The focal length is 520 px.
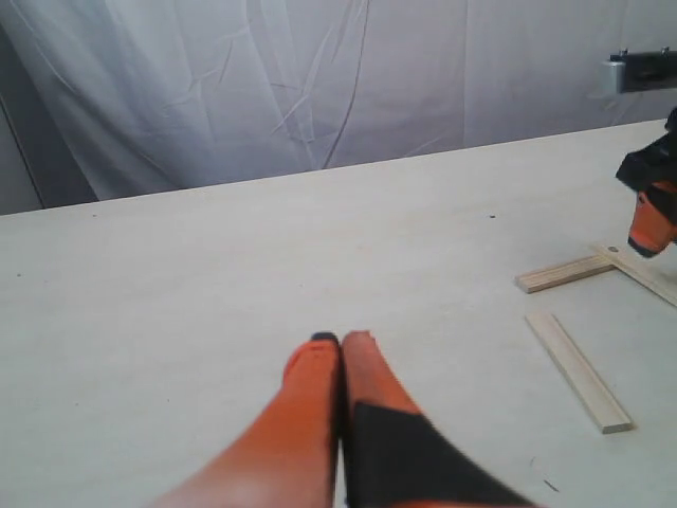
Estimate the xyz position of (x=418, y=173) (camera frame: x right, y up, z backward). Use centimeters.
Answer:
(10.5, 7.4, -66.8)

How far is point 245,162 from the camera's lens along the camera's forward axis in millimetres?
834

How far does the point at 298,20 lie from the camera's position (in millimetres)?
731

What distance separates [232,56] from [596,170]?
1.661ft

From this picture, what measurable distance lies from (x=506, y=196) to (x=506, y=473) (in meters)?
0.358

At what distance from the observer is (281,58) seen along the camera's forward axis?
0.754 metres

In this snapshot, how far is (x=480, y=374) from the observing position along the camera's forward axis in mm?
361

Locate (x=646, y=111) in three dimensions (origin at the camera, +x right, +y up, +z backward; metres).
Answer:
(0.522, 0.200, -0.885)

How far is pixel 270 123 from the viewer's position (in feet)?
2.633

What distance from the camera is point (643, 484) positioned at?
0.930ft

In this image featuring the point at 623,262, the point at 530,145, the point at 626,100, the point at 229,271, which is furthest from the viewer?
the point at 626,100

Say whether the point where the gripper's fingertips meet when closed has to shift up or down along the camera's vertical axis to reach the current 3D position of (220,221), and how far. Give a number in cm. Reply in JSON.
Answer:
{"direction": "up", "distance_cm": 4.2}

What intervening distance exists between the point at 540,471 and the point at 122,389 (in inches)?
11.07

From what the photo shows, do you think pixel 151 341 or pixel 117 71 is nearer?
pixel 151 341

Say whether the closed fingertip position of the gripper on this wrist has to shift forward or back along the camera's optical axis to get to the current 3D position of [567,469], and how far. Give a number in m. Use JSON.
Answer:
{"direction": "forward", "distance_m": 0.175}

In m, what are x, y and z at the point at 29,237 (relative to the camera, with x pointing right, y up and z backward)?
(-0.350, -0.008, -0.598)

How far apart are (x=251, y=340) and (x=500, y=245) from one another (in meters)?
0.254

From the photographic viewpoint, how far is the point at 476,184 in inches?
24.65

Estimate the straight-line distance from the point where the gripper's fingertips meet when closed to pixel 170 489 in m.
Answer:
0.240

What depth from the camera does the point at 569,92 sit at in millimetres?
849

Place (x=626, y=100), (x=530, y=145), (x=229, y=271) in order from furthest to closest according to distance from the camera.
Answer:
1. (x=626, y=100)
2. (x=530, y=145)
3. (x=229, y=271)

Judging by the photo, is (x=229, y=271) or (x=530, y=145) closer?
(x=229, y=271)

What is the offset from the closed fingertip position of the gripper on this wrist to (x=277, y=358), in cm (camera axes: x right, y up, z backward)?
(-4.6, -6.4, -27.1)

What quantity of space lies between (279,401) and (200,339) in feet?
1.154

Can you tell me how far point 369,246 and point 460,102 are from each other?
0.412 metres

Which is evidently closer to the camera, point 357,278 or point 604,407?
point 604,407

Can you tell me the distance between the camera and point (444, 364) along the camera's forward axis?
0.371 meters
